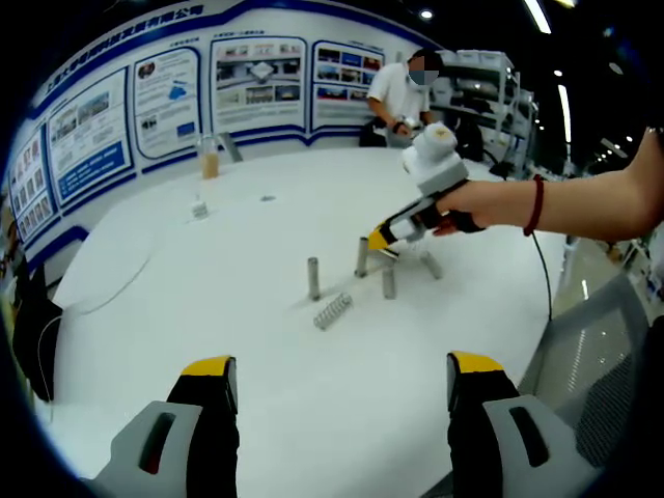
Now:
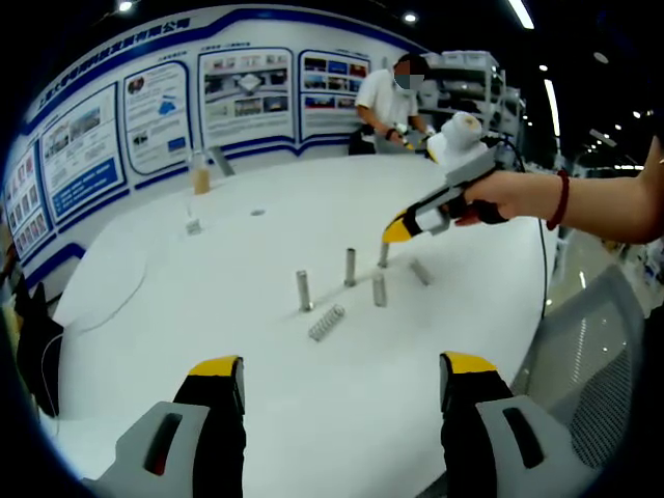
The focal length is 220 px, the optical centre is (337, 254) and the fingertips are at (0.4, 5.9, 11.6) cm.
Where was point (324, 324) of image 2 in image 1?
[331, 313]
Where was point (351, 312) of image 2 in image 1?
[359, 303]
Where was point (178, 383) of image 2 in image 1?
[173, 382]
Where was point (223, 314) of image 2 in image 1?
[227, 301]
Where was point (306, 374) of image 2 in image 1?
[311, 364]
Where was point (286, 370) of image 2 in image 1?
[290, 361]
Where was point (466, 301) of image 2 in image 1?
[475, 298]
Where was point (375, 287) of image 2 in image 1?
[384, 279]
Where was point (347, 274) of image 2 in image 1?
[358, 264]
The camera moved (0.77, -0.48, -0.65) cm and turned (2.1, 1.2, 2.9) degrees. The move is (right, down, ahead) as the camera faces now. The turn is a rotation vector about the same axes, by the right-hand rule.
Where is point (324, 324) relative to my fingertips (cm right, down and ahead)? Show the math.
Same point in image 1: (331, 313)
Lens distortion: small
Without the rotation = (331, 313) rotated by (-2.1, -1.2, -2.9) degrees = (330, 322)
Disparity in x = 330 - 324 = 6 px, too small to triangulate
Depth: about 25.5 cm
Right of the camera: about -1.6 cm
Down from the camera: about 8.5 cm
Offset = (right, down, depth) - fingertips = (-1.6, 8.5, 25.5) - (0.4, 5.9, 11.6) = (-2.0, 2.6, 13.9) cm
Would the fingertips close on that exact spot? no
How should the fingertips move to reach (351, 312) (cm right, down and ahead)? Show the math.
Same point in image 1: (359, 303)
Lens distortion: small
Without the rotation = (359, 303) rotated by (-2.1, -1.2, -2.9) degrees = (357, 310)
Disparity in x = 357 - 351 = 6 px, too small to triangulate
Depth: about 27.3 cm
Right of the camera: about 1.7 cm
Down from the camera: about 7.4 cm
Offset = (right, down, depth) - fingertips = (1.7, 7.4, 27.3) - (0.4, 5.9, 11.6) = (1.3, 1.5, 15.7) cm
Would the fingertips close on that exact spot? no
